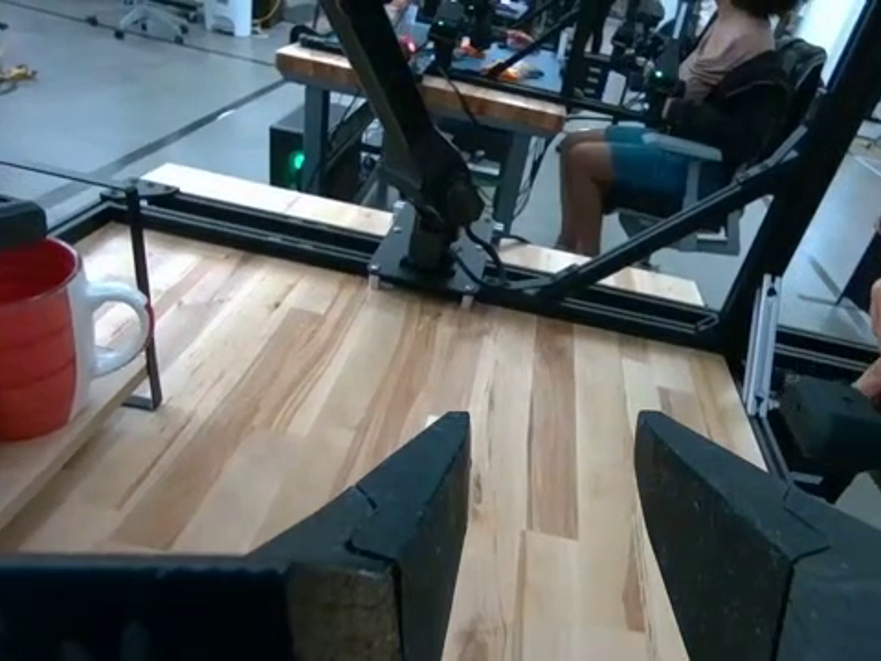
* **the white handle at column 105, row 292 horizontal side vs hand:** left
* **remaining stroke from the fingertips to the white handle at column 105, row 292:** 9 inches
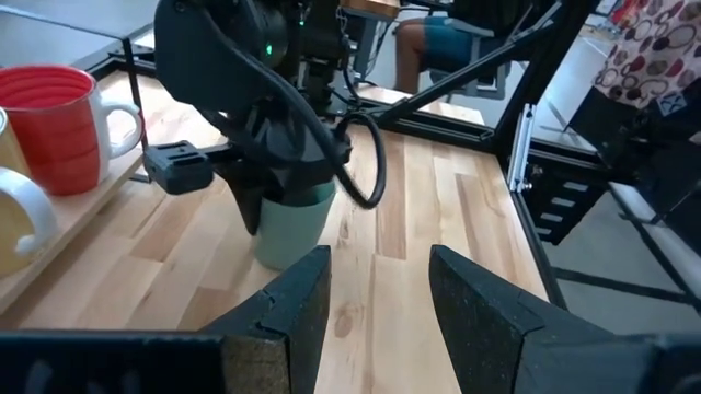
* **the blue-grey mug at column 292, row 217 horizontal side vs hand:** left
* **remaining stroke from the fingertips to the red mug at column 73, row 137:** 8 inches
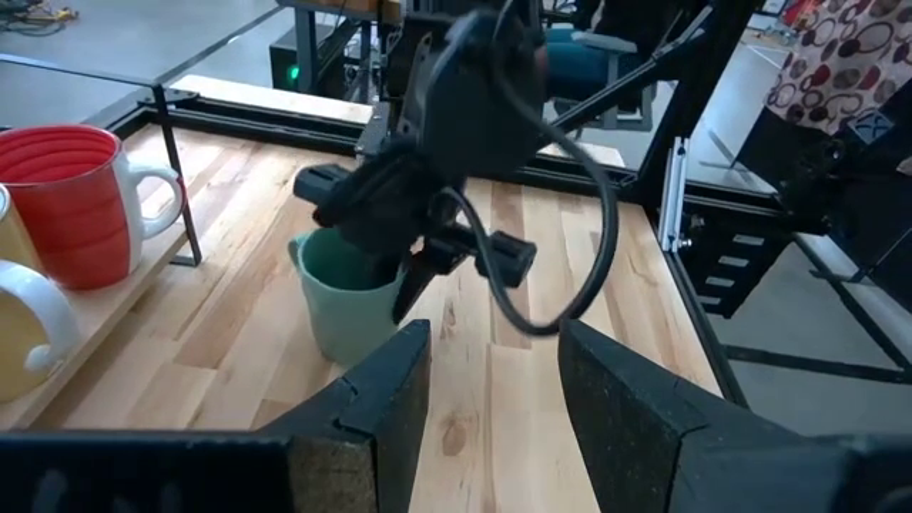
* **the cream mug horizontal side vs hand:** left
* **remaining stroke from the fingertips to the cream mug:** 6 inches
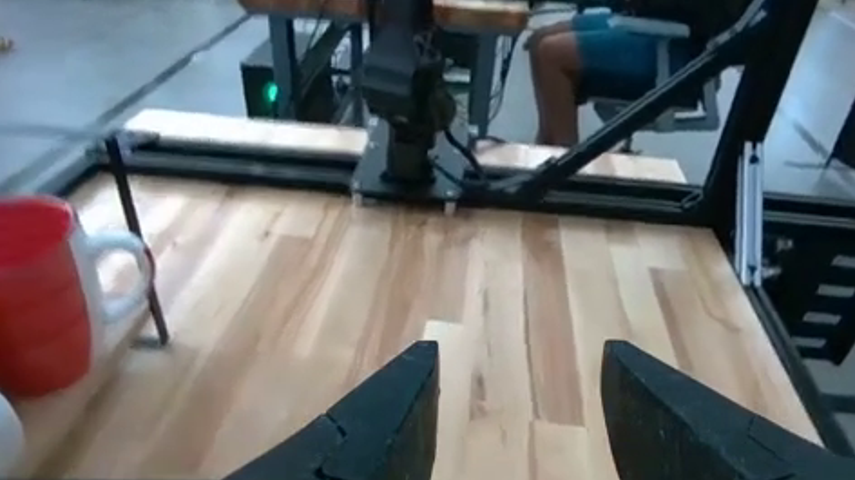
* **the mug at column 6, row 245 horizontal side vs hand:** left
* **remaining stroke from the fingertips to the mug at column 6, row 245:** 10 inches
